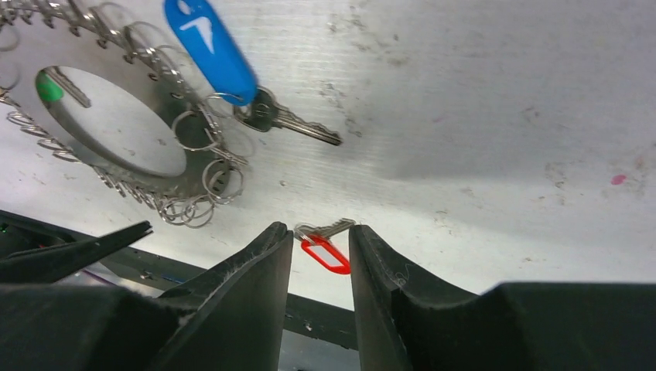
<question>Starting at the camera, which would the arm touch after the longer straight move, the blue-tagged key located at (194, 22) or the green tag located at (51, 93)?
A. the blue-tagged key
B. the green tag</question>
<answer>B. the green tag</answer>
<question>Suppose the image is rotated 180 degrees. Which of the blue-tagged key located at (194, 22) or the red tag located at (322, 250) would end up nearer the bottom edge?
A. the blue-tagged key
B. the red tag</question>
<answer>A. the blue-tagged key</answer>
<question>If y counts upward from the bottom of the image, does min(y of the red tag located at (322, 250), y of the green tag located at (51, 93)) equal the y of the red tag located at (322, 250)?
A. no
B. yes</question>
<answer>B. yes</answer>
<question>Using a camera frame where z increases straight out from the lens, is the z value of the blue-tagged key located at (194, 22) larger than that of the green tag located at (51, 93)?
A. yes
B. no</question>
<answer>B. no</answer>
